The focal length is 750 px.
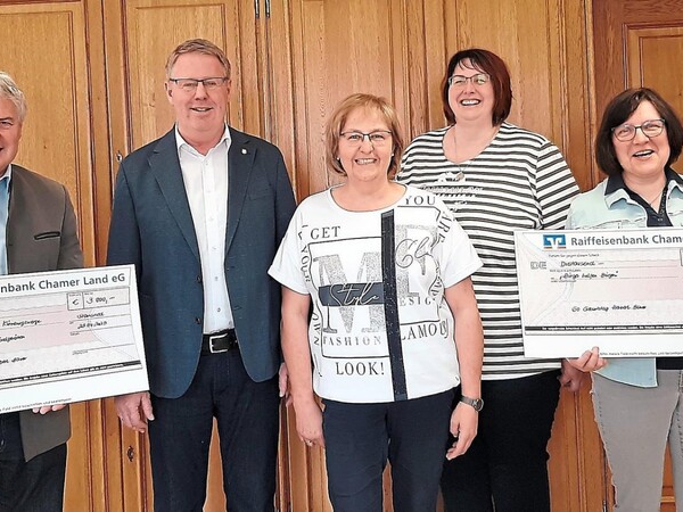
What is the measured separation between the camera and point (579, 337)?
2.01 m

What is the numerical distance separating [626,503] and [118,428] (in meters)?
1.72

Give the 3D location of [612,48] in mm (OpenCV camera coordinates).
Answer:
(1008, -773, 2818)

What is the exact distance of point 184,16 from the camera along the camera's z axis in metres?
2.66

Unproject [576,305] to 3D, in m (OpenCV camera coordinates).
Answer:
(0.62, 0.13, 2.01)

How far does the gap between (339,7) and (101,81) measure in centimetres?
90

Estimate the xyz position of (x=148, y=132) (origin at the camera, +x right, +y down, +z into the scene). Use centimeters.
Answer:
(-70, -45, 268)

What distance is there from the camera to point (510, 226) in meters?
2.16

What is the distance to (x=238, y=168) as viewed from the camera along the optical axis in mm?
2117

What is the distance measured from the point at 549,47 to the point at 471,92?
59 cm

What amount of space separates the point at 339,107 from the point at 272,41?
854 mm

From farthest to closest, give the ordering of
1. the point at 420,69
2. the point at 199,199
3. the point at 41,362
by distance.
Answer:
the point at 420,69 > the point at 199,199 > the point at 41,362

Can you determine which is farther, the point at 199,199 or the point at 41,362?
the point at 199,199

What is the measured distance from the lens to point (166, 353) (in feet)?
6.66

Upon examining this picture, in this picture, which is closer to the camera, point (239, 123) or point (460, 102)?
point (460, 102)

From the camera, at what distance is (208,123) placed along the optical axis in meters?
2.07

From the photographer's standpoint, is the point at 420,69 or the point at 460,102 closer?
the point at 460,102

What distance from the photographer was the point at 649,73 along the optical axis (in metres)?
2.80

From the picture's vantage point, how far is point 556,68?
266 cm

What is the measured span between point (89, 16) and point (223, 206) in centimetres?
107

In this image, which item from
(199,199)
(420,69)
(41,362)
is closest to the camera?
(41,362)

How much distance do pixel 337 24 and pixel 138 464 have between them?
5.75ft

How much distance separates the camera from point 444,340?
6.15ft
